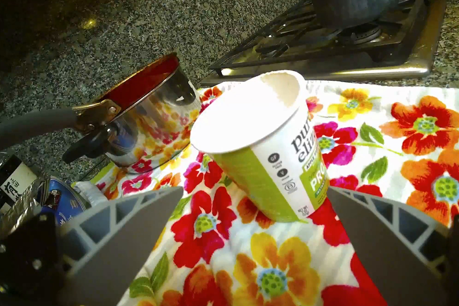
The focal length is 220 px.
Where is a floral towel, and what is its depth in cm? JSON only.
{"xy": [232, 281], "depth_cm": 15.0}
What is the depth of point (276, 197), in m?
0.151
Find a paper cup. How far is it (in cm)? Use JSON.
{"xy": [283, 171], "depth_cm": 13.7}
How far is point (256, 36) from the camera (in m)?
0.670
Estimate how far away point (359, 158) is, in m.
0.189
